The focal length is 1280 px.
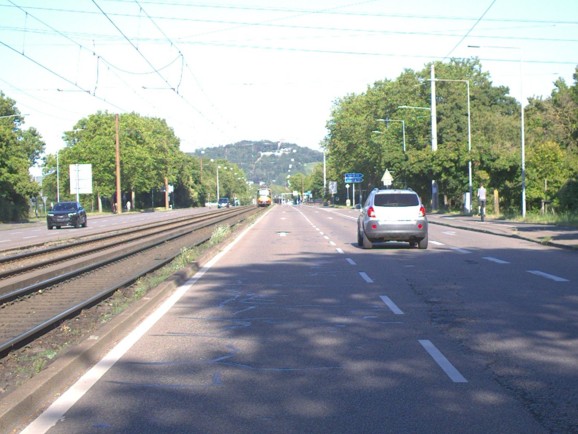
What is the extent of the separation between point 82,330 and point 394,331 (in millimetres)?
3826

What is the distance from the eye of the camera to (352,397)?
1008 cm

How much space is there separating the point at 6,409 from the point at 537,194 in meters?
64.0

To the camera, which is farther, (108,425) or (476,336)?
(476,336)

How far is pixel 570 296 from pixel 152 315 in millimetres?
6684

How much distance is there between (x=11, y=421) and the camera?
823cm

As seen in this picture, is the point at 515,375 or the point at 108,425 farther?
the point at 515,375

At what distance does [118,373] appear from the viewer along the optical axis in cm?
1133

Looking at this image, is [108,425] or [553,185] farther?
[553,185]

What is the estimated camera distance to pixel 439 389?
34.3ft

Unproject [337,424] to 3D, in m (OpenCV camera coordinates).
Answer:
(0.34, 1.42, 8.86)

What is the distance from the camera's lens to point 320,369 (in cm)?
1157

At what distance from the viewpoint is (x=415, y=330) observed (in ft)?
48.5

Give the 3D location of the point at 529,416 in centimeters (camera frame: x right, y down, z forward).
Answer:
(172, 142, 918)

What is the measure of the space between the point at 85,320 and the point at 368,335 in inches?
178

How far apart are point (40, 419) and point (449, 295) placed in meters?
11.7

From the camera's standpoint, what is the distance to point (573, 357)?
487 inches

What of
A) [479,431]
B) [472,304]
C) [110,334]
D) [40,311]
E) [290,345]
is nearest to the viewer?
[479,431]

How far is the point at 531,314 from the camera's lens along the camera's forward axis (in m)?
16.6

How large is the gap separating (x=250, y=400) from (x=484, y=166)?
64.0m

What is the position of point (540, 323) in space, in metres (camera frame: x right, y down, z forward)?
(3.02, 1.27, 15.30)

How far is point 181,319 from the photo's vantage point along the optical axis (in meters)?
16.2

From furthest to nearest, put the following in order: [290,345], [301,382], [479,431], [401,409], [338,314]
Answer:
[338,314] → [290,345] → [301,382] → [401,409] → [479,431]
